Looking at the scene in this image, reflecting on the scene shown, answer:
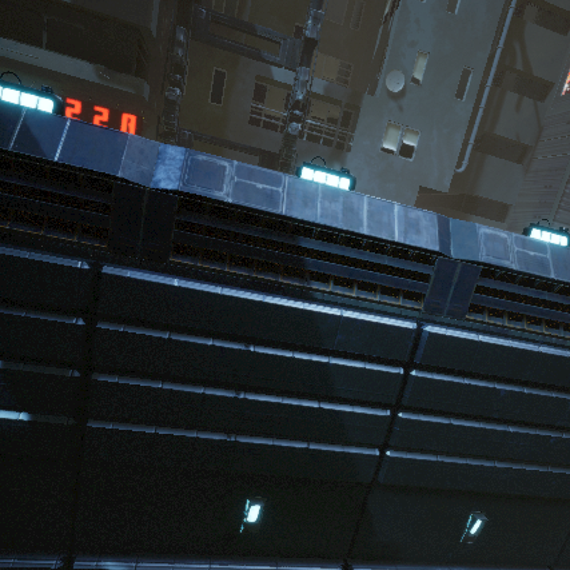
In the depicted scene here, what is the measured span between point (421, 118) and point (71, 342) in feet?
59.9

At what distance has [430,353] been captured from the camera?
832cm

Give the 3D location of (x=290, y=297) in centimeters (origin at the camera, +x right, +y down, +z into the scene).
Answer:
(11, 27, 814)

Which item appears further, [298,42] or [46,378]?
[298,42]

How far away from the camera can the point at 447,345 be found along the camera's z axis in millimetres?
8353

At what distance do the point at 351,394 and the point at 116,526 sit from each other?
5450mm

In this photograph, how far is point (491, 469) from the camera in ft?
29.9

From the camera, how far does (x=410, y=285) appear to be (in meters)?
8.48

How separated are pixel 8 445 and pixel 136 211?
467cm

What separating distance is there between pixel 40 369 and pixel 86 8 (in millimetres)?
12860

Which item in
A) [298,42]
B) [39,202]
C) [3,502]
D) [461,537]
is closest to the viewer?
[39,202]

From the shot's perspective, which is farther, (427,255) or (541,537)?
(541,537)

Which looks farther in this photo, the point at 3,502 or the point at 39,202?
the point at 3,502

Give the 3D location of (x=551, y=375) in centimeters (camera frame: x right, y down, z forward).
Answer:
(582, 199, 886)

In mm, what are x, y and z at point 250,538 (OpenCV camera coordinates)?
(-762, 5559, 8740)

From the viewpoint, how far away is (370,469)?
862 cm

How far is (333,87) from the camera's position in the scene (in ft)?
63.8

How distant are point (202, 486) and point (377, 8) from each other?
23.6m

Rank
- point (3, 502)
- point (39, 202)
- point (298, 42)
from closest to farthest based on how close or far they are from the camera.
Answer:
point (39, 202) < point (3, 502) < point (298, 42)

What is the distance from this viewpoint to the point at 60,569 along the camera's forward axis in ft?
26.4

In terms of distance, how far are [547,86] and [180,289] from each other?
24.0 meters

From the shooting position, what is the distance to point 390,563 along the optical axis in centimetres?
951

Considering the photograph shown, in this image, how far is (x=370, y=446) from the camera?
869 cm
